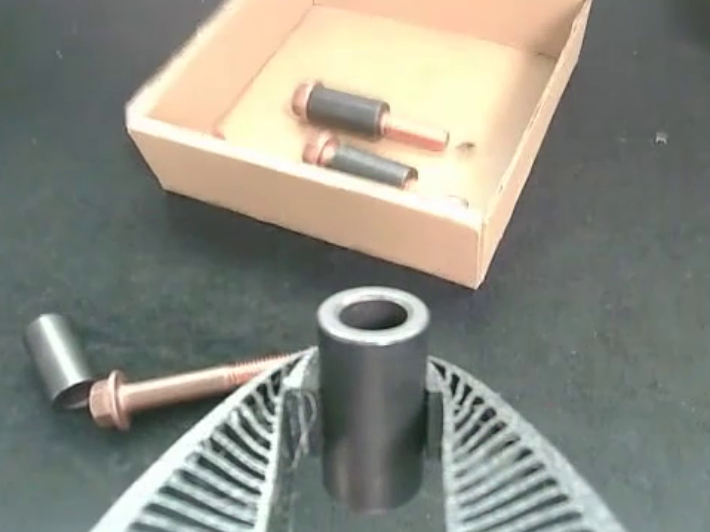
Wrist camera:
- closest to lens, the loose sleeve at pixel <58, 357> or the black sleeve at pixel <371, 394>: The black sleeve
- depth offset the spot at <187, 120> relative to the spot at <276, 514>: 22 cm
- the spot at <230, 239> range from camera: 29 cm
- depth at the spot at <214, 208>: 31 cm
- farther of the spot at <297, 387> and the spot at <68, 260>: The spot at <68, 260>
